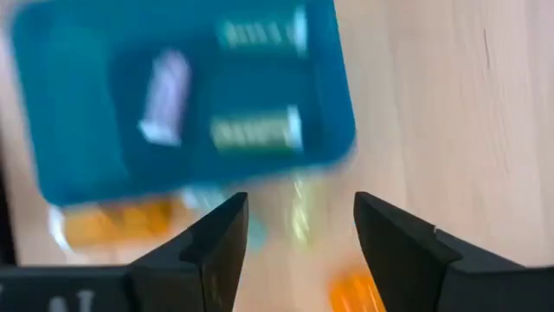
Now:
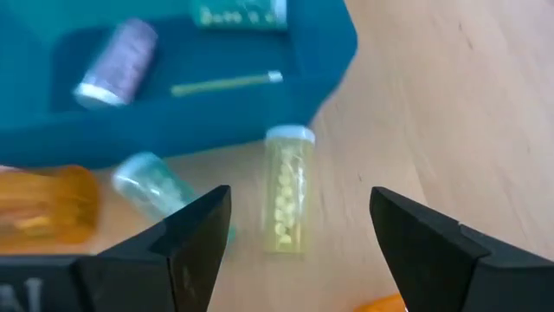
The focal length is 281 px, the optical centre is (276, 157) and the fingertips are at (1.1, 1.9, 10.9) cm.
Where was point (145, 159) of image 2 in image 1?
[200, 185]
